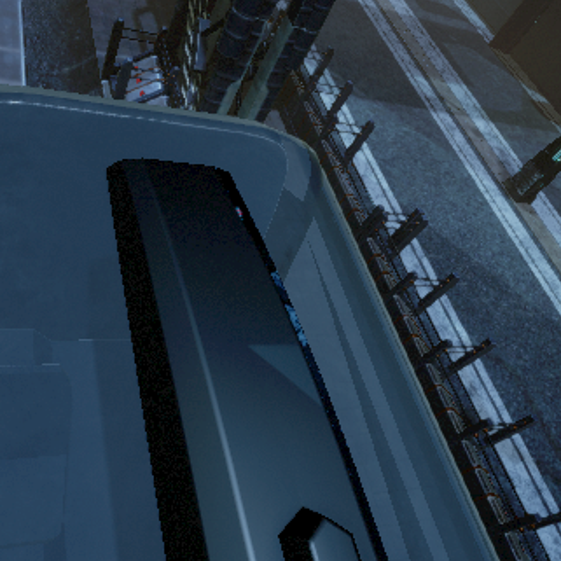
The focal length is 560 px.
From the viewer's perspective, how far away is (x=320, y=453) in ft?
5.41

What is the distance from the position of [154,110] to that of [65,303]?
1777mm

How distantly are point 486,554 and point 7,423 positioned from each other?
7.23 meters

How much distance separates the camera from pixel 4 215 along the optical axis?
10.2 ft

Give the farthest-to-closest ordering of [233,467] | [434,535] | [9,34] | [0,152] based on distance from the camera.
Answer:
1. [9,34]
2. [434,535]
3. [0,152]
4. [233,467]

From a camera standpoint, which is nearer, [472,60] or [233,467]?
[233,467]

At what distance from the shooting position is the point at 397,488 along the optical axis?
8.17 m

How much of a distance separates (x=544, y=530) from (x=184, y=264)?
29.3 ft

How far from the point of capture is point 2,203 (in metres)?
3.02

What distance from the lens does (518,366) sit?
36.0ft

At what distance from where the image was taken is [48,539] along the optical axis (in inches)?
100.0

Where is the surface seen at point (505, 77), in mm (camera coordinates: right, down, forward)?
(6882, -6392, 19423)

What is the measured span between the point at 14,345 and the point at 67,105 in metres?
1.59

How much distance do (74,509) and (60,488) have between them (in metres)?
0.51

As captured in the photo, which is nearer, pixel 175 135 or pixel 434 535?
pixel 175 135

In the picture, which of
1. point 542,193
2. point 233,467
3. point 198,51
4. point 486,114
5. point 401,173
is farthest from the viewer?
point 486,114

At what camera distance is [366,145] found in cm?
1337

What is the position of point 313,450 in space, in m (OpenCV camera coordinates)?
(0.08, 0.49, 1.64)

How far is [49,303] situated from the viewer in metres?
3.94

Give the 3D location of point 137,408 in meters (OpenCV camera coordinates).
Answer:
(-0.98, 0.87, 3.66)

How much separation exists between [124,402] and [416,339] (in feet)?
20.4

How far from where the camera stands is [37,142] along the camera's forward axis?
276 centimetres
